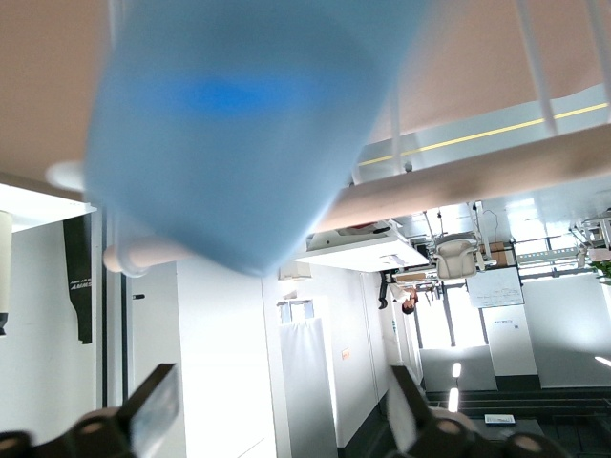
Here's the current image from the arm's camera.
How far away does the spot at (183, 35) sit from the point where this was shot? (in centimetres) The depth of the spot at (183, 35) is 14.0 cm.
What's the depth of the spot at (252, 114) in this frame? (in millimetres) From the lens, the spot at (252, 114) is about 137 mm away.
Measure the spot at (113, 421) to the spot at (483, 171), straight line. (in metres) The 3D distance between the spot at (113, 421) and the spot at (483, 171) comes to 0.131 m.
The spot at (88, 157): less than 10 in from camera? Yes
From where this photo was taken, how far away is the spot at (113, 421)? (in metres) In this image, the depth of the spot at (113, 421) is roughly 0.110 m.
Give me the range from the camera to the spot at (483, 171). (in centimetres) From where the picture was taken, the spot at (483, 171) is about 10.4 cm away.
